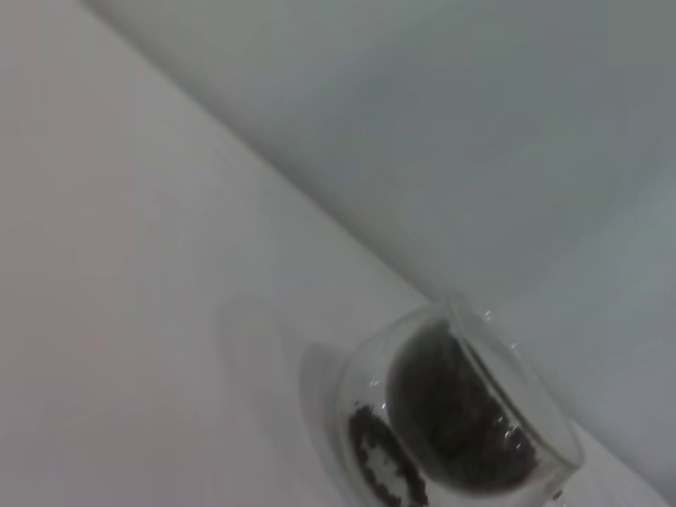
Is the distance from the camera to the spot at (605, 388) greater than the distance to the spot at (26, 343)?
(A) Yes
(B) No
=> (A) Yes
How far is the spot at (23, 410) from me, looking through this camera?
(A) 167 millimeters
(B) 80 millimeters
(C) 38 millimeters
(D) 348 millimeters
=> (A) 167 millimeters
If I'm looking through this camera, how far away is the spot at (135, 195)?
(A) 604 millimeters
(B) 411 millimeters
(C) 191 millimeters
(D) 280 millimeters
=> (D) 280 millimeters
Compared with the spot at (376, 42), is the spot at (116, 428) closer to the camera?
(A) Yes
(B) No
=> (A) Yes
What's the range from the camera to the spot at (620, 113)?
(A) 134 millimeters
(B) 258 millimeters
(C) 496 millimeters
=> (C) 496 millimeters
Quick check: how far is the spot at (605, 388) from the spot at (376, 42)?
(A) 1827 millimeters
(B) 941 millimeters
(C) 250 millimeters
(D) 485 millimeters
=> (D) 485 millimeters
